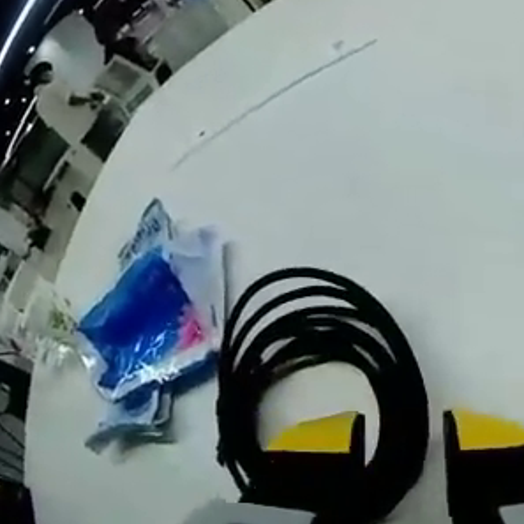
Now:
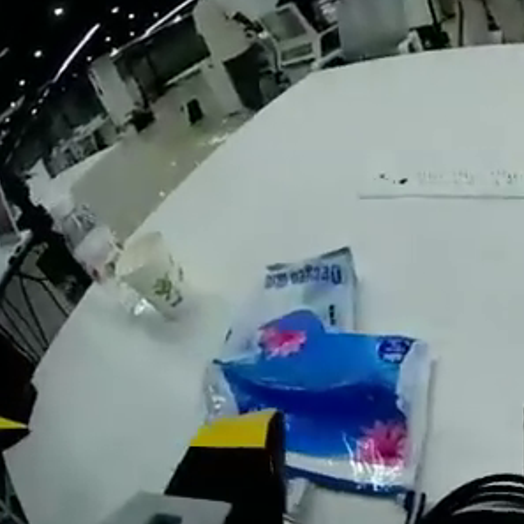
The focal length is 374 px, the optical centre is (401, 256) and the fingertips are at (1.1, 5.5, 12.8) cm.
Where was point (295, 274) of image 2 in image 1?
[133, 246]
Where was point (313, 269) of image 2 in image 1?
[142, 232]
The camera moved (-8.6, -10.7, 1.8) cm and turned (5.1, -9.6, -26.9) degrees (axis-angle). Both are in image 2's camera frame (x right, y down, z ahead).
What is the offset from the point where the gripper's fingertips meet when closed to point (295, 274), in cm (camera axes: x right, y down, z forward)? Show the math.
In image 1: (133, 246)
Lens distortion: too large to triangulate
Estimated depth ≈ 33.0 cm
Right of the camera ≈ -9.7 cm
Down from the camera ≈ 1.7 cm
From the fingertips = (right, down, depth) − fingertips = (-9.7, 1.7, 33.0) − (1.1, 5.5, 12.8) = (-10.8, -3.8, 20.2) cm
Between the fingers? no
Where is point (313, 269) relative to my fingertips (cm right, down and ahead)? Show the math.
In image 1: (142, 232)
Lens distortion: too large to triangulate
Estimated depth ≈ 32.1 cm
Right of the camera ≈ -7.8 cm
Down from the camera ≈ 1.1 cm
From the fingertips = (right, down, depth) − fingertips = (-7.8, 1.1, 32.1) − (1.1, 5.5, 12.8) = (-8.9, -4.4, 19.3) cm
Between the fingers? no
